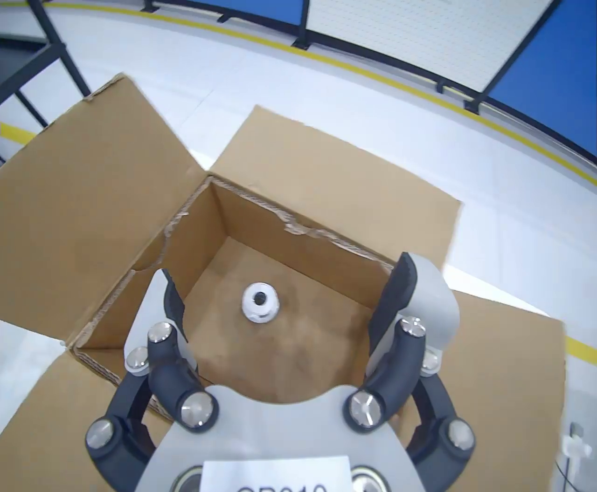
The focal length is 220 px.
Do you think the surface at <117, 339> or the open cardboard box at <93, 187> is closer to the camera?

open cardboard box at <93, 187>

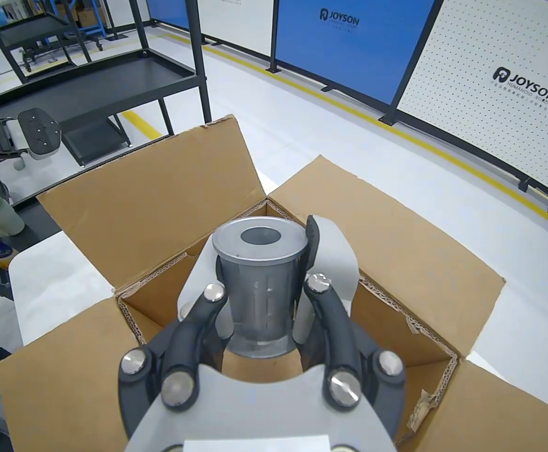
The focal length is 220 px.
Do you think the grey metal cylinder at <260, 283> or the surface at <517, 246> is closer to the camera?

grey metal cylinder at <260, 283>

